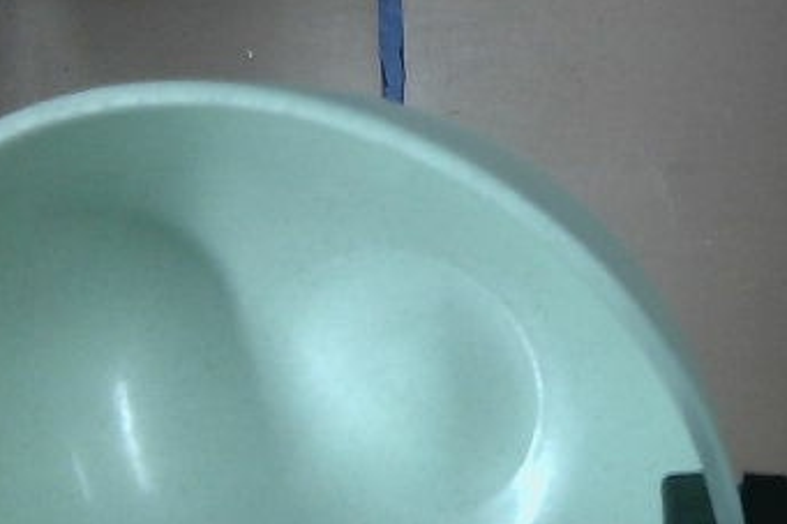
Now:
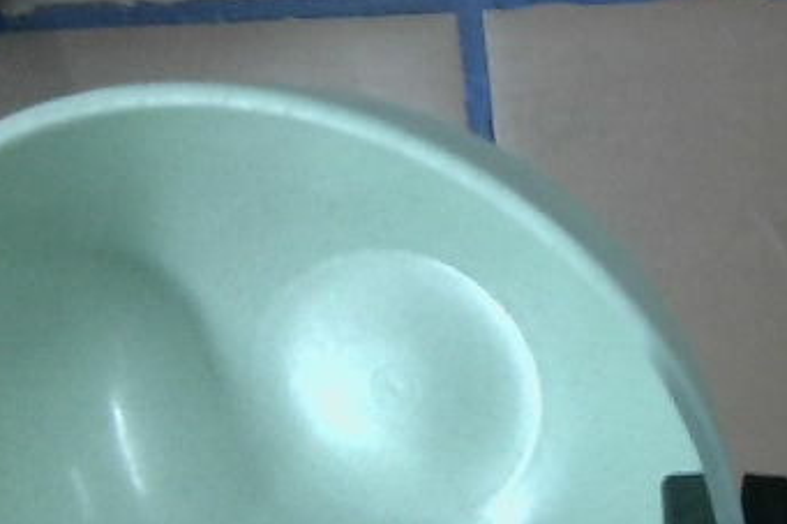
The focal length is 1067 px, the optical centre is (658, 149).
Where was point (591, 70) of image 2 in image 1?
[498, 7]
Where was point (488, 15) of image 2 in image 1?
out of view
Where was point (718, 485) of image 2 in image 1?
on the gripper
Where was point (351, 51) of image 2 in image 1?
out of view
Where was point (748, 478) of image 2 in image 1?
on the gripper
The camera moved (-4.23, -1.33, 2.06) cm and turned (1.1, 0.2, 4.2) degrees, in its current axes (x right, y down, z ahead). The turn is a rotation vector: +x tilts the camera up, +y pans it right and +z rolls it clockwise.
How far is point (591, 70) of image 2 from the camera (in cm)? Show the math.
In image 1: (498, 7)
Lens distortion: small
Corrected for the turn = (498, 7) rotated by (-1.1, -0.2, -4.2) degrees = (485, 40)
Parallax in x = 485 - 591 = -106 px
Pixels from centre = 485 - 658 = -173 px
Depth = (focal length × move right - pixels from centre × move ahead) / parallax = (1067 × (-4.23) - (-173) × 2.06) / (-106) = (-4513.41 - (-356.38)) / (-106) = -4157.03 / (-106) = 39.2 cm
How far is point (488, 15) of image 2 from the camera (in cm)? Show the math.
In image 1: out of view, so can't triangulate
Depth by eye ≈ 39.3 cm
